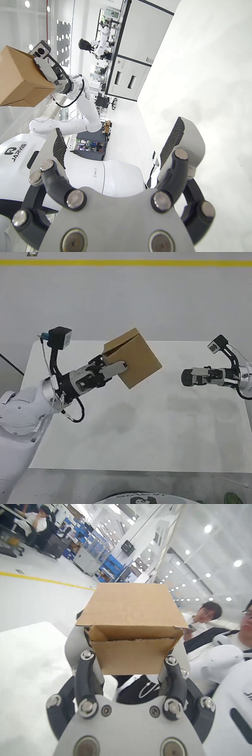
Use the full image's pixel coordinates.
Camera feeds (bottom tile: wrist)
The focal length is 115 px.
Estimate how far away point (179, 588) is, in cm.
736.4
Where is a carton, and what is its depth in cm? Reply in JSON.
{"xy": [129, 621], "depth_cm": 8.7}
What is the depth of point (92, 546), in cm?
512.3
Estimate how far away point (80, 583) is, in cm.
393.7
